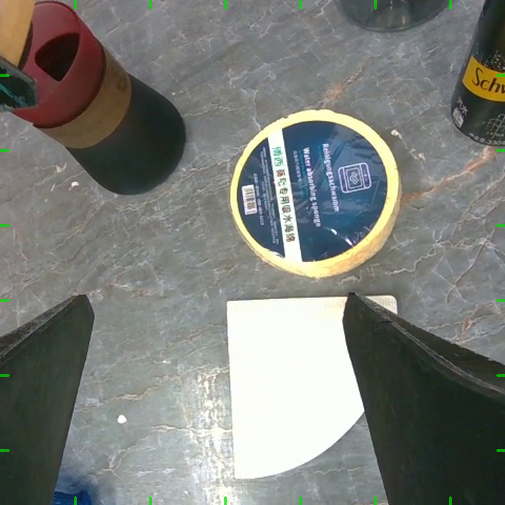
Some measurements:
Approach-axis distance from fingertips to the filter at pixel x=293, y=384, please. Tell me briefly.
Estimated 4.2 centimeters.
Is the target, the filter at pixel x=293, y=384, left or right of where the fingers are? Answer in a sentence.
The answer is right.
